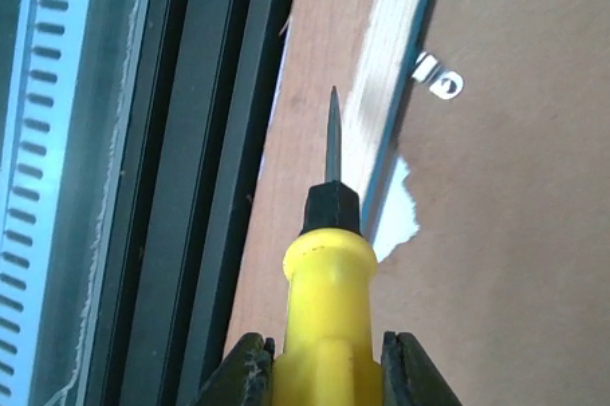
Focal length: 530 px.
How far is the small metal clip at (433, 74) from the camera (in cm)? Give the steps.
True size ≈ 1.8 cm
Edges: (416, 62), (458, 93)
Size in pixels = sqrt((458 - 416)^2 + (93 - 62)^2) = 52 px
Depth = focal length * true size / size in pixels = 530 * 1.8 / 52 = 18.3 cm
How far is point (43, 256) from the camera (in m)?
0.242
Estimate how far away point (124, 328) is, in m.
0.232
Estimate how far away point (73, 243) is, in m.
0.236
